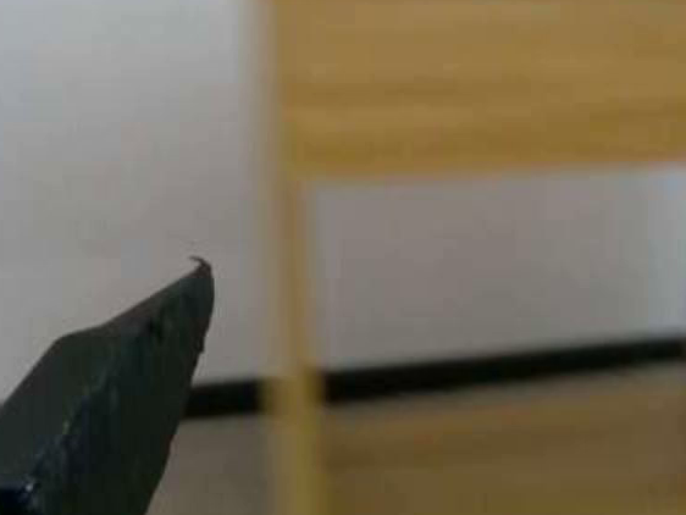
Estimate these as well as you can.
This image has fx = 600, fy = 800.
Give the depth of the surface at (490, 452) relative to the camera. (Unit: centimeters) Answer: 67.4
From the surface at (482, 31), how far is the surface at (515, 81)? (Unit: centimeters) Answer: 2.9
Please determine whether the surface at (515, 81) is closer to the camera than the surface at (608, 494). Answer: Yes
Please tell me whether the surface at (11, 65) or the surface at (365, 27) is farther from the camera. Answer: surface at (11, 65)
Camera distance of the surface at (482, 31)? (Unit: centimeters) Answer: 32.4
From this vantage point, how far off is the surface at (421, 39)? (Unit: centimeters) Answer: 32.2
